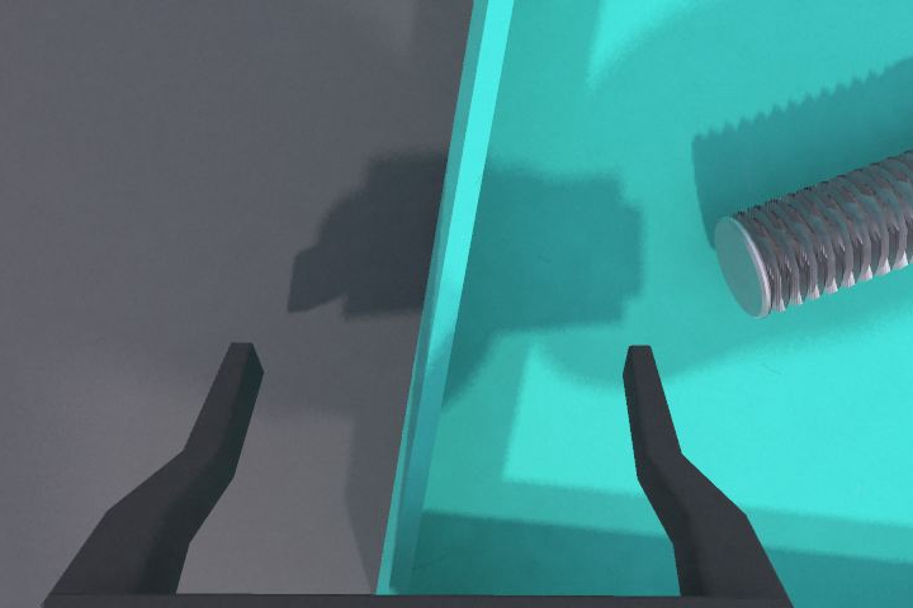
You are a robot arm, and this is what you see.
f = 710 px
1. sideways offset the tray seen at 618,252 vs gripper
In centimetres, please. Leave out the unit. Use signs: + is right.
3.4
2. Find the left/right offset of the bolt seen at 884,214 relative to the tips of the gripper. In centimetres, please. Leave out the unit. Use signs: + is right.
7.5
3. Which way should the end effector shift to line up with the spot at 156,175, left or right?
left
